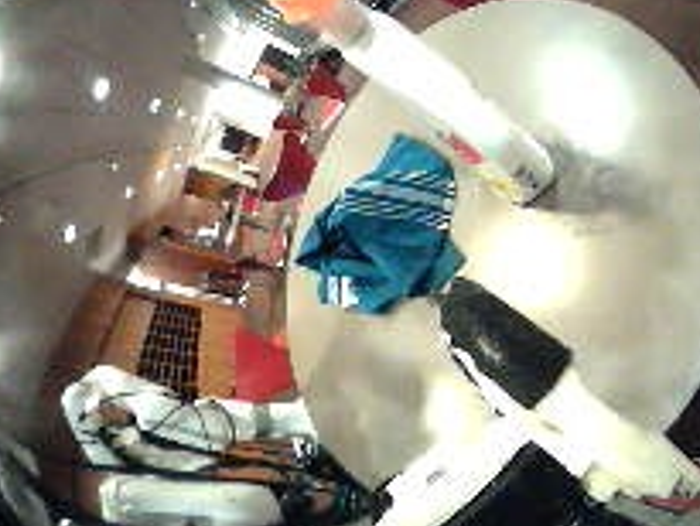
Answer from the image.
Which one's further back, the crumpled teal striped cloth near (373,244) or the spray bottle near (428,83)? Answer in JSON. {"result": "crumpled teal striped cloth"}
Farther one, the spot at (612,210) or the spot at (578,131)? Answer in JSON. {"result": "spot at (578,131)"}
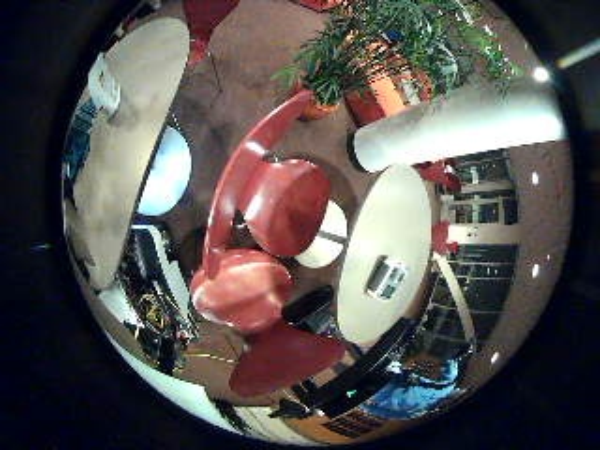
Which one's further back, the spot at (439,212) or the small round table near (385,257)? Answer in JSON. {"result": "spot at (439,212)"}
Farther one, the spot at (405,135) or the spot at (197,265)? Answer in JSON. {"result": "spot at (405,135)"}
